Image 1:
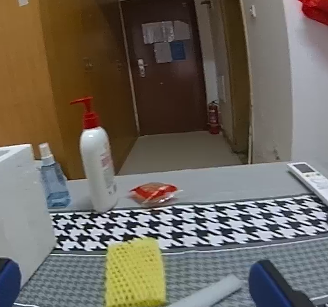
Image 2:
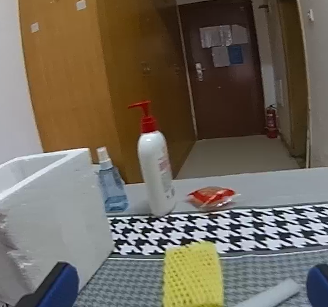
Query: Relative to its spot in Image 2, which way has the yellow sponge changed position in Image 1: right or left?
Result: Left.
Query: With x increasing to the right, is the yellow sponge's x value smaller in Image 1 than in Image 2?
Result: Yes.
